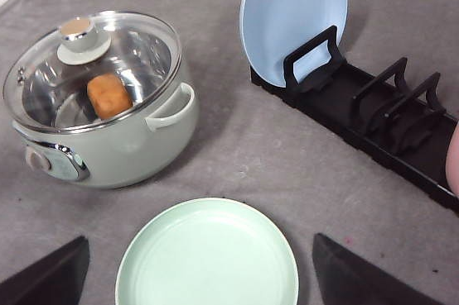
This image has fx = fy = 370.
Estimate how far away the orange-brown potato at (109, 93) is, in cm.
52.4
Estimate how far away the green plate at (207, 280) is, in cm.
41.3
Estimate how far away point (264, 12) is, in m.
0.54
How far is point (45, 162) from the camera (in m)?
0.47
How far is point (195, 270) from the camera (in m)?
0.44
